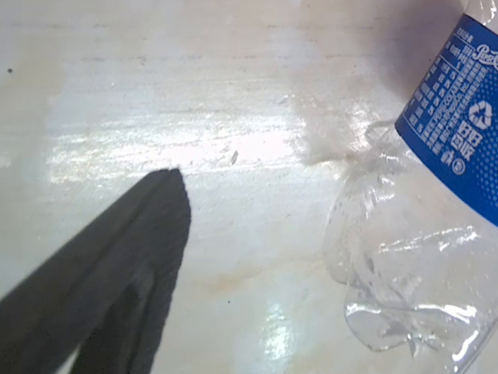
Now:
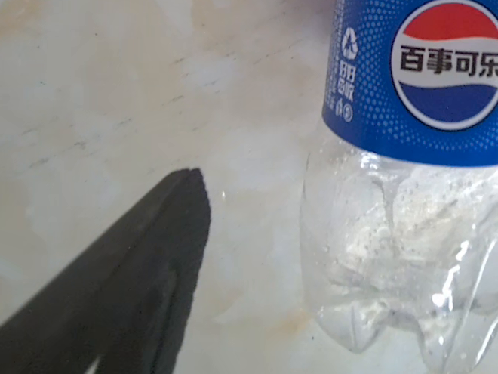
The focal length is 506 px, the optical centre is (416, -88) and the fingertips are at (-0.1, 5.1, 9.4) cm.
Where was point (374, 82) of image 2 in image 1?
[497, 157]
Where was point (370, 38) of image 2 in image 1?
out of view
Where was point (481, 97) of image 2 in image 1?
out of view
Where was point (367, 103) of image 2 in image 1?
[484, 170]
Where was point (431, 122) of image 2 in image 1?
out of view
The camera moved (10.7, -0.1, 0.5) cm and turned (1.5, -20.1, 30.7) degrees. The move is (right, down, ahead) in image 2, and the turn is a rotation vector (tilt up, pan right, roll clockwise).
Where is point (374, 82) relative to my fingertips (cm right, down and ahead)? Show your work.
Match in image 1: (497, 157)
Lens distortion: small
Without the rotation = (497, 157) rotated by (-1.5, 20.1, -30.7) degrees = (843, 76)
Shift in x = 843 - 374 = 469 px
Pixels from centre = 843 - 416 = 427 px
Depth = (focal length * move right - pixels from centre * move ahead) / shift = (506 * 10.7 - 427 * 0.5) / 469 = (5414.2 - 213.5) / 469 = 5200.7 / 469 = 11.1 cm
Right of the camera: about -0.9 cm
Down from the camera: about 3.5 cm
From the fingertips = (right, down, depth) - fingertips = (-0.9, 3.5, 11.1) - (-0.1, 5.1, 9.4) = (-0.8, -1.6, 1.7) cm
Would closing now pinch that exact spot? no
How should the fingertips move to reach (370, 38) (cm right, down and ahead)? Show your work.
Match in image 1: out of view, so can't triangulate
Depth: about 11.8 cm
Right of the camera: about -1.1 cm
Down from the camera: about 2.7 cm
From the fingertips = (right, down, depth) - fingertips = (-1.1, 2.7, 11.8) - (-0.1, 5.1, 9.4) = (-1.0, -2.4, 2.4) cm
Would closing now pinch that exact spot? no
